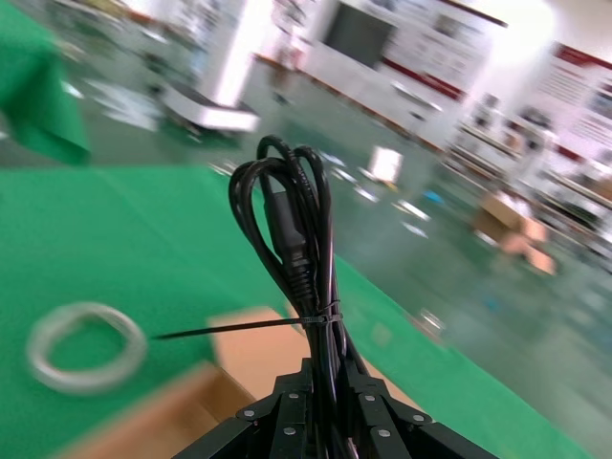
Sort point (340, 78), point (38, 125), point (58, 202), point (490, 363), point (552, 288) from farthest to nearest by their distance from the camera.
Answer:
point (340, 78) > point (552, 288) > point (490, 363) > point (38, 125) > point (58, 202)

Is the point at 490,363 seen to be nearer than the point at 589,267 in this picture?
Yes

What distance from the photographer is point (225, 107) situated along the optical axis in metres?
2.996

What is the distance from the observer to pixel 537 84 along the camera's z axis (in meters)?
5.409

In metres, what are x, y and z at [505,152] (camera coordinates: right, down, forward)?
(3.045, -1.227, 5.744)

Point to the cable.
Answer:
(295,230)

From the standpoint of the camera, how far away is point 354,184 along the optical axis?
3.901m

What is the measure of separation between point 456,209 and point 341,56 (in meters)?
3.252

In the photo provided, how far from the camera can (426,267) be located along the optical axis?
119.35 inches

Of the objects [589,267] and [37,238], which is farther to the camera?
[589,267]

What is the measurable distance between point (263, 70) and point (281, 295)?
5.647 m

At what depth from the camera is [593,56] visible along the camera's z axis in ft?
16.909

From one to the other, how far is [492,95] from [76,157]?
5.938 metres

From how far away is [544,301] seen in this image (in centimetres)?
352.3

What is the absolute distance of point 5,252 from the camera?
413 mm

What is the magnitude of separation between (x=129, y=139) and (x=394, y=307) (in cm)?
237.6

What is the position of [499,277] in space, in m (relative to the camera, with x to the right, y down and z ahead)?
(1.816, 0.435, 3.533)

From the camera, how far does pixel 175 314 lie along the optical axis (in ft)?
1.467
